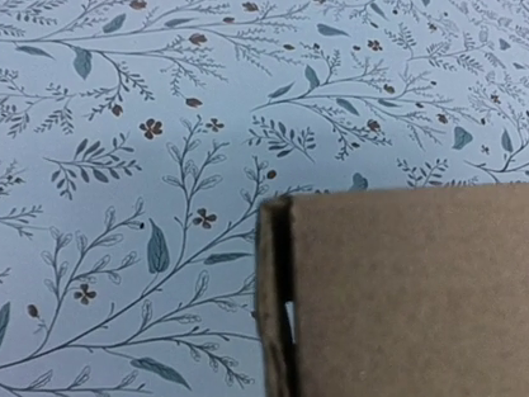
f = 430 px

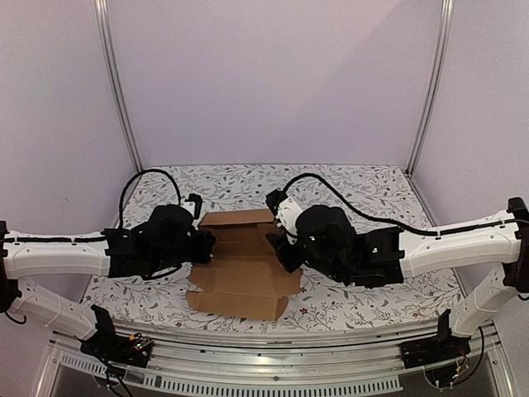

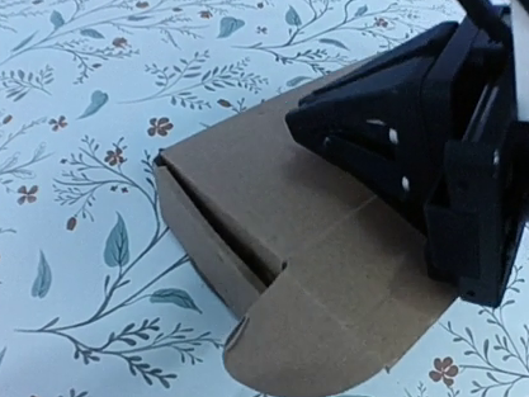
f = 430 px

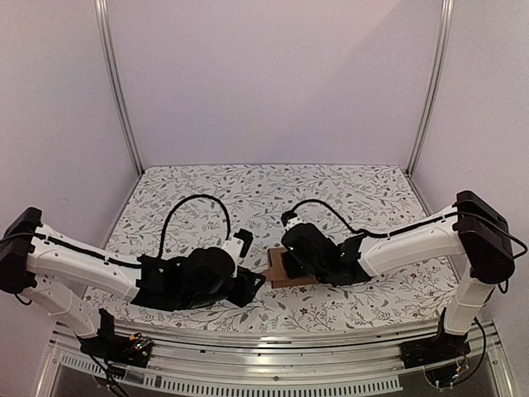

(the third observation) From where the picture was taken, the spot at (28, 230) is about 21.9 cm away.
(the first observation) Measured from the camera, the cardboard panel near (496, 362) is 4.9 cm away.
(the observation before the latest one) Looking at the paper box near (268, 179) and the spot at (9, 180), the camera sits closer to the paper box near (268, 179).
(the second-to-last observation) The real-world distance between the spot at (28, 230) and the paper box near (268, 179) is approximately 14.3 cm.
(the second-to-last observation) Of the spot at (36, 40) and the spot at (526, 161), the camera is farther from the spot at (36, 40).
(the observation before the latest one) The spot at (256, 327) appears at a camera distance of 14.5 cm.
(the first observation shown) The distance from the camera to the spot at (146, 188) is 27.3 cm.
